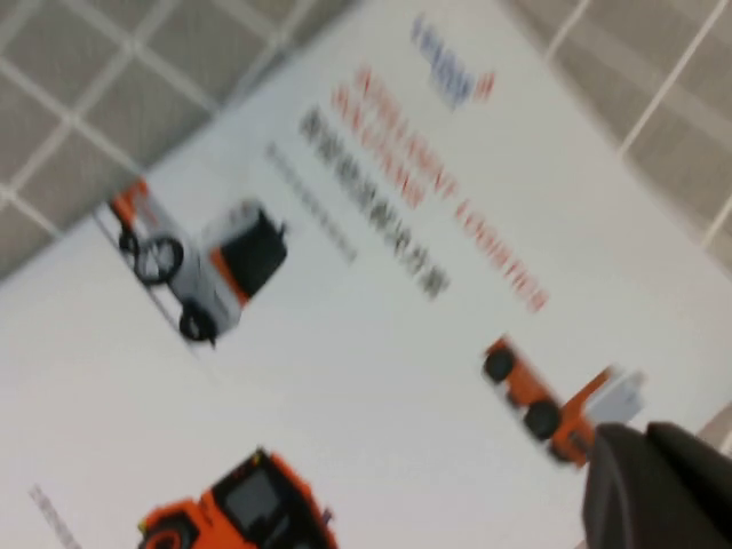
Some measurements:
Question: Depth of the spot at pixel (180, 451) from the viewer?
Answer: 26.3 centimetres

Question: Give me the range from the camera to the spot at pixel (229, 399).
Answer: 26.8 centimetres

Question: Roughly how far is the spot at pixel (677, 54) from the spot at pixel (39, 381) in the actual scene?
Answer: 29.9 centimetres

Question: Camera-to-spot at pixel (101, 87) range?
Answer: 29.8 centimetres

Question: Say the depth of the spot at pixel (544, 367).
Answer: 27.5 centimetres

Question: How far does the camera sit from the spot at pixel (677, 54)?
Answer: 30.8 centimetres

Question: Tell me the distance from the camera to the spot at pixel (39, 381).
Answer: 26.7 centimetres

